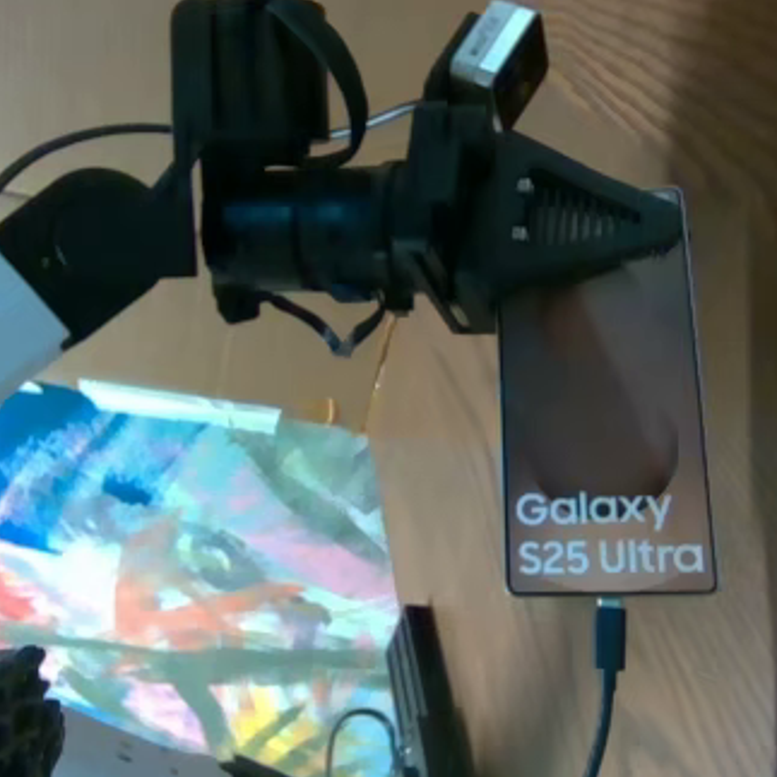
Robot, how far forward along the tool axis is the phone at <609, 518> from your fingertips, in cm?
~17 centimetres.

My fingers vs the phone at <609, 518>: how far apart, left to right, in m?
Right: 0.07 metres.

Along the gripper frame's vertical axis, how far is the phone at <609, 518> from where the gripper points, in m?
Down: 0.08 metres.

